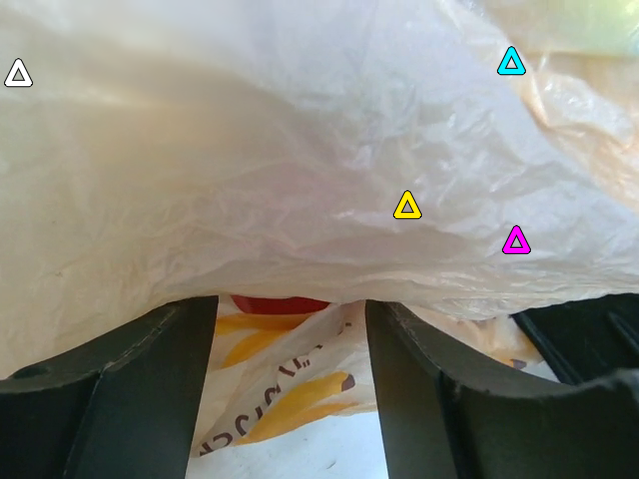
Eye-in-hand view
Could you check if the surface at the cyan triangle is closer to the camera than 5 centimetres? No
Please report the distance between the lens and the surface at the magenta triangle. About 12.4 centimetres
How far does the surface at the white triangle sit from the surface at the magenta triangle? About 13.8 centimetres
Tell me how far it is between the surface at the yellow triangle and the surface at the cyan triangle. About 5.6 centimetres
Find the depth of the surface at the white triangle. About 10.4 centimetres
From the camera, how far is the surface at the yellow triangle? About 11.6 centimetres
